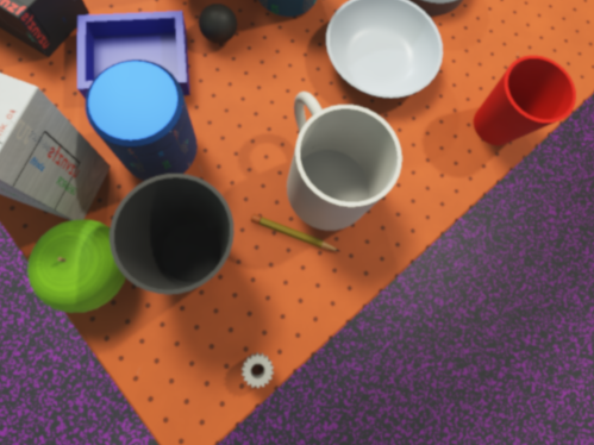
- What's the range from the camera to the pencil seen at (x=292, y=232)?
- 45.5 cm
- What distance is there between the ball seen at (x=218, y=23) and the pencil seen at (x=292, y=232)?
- 22.1 cm
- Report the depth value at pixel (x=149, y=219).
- 39.1 cm
